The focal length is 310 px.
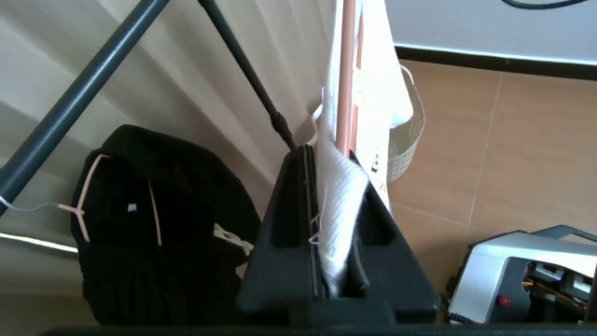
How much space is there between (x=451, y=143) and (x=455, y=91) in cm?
29.7

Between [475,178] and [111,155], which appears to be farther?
[475,178]

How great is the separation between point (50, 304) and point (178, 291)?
1.324 feet

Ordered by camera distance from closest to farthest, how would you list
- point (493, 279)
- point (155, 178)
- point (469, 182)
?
point (155, 178)
point (493, 279)
point (469, 182)

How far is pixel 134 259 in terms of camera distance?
1.161 feet

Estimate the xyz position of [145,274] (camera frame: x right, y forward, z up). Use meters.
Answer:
(-0.181, 0.361, -0.128)

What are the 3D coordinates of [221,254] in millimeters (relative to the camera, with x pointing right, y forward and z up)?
(-127, 516, -147)

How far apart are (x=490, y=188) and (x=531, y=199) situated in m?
0.14

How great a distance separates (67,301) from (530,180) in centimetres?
153.0

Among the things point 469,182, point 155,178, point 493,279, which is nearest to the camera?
point 155,178

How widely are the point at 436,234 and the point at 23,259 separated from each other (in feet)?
4.14

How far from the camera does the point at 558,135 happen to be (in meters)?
1.22

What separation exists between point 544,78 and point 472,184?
0.61m

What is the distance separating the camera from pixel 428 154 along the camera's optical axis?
1.38m

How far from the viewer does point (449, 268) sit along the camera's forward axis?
1.15 metres

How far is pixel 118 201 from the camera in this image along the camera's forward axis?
0.43m

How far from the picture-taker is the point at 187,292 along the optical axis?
41.2cm

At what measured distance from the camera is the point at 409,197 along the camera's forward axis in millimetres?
1324

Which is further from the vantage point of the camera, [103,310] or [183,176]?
[183,176]

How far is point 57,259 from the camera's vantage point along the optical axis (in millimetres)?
582

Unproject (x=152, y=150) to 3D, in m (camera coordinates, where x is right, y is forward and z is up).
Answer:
(-0.251, 0.528, 0.031)

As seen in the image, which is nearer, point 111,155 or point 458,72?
point 111,155

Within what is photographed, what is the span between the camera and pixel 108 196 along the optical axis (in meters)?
0.41
